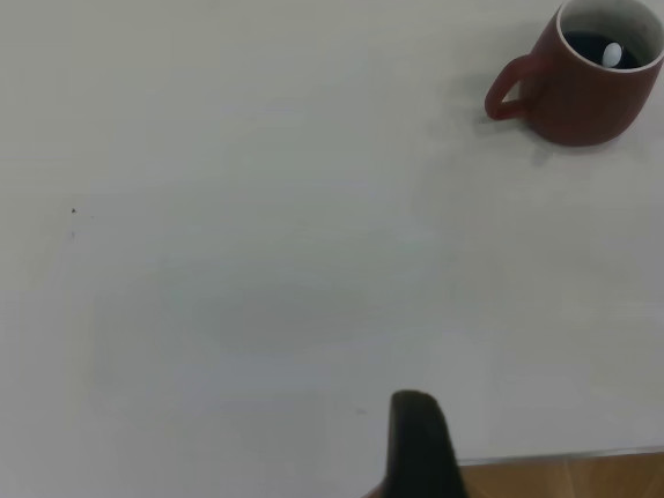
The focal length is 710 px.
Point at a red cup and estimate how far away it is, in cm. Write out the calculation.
Location: (585, 94)
Endpoints: (540, 35), (633, 122)
Span in the image = √((633 − 540)² + (122 − 35)²) = 127 px
True span ≈ 10.0 cm
Distance from the camera = focal length × true span / span in the image = 710 × 10.0 / 127 = 55.9 cm
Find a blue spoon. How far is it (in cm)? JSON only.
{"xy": [611, 53], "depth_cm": 56.3}
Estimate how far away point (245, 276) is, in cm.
52.2
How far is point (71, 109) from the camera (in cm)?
58.9
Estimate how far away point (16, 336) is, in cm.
50.0
